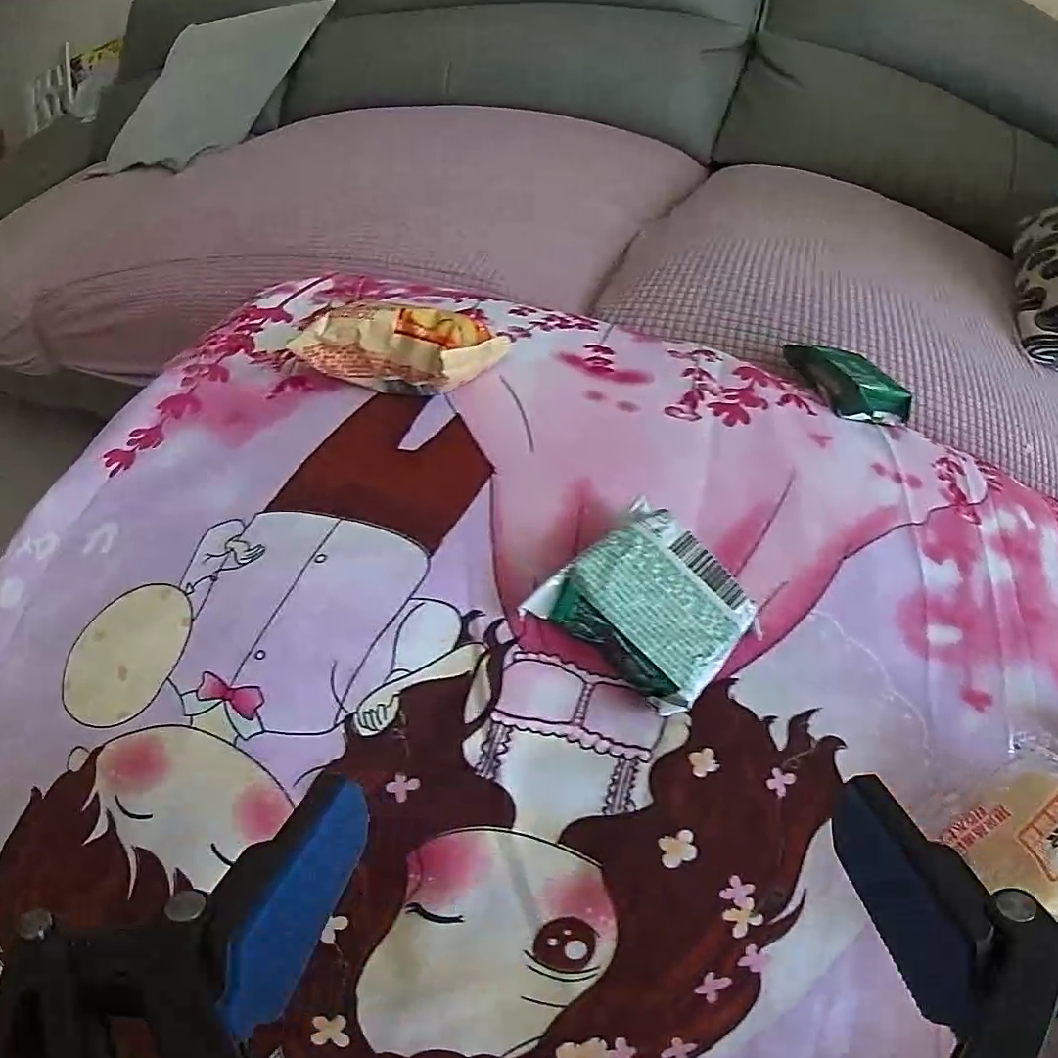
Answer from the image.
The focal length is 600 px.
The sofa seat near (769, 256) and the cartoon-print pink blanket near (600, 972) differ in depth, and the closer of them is the cartoon-print pink blanket.
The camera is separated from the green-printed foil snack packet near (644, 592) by 20.5 cm.
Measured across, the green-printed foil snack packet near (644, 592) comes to 6.2 cm.
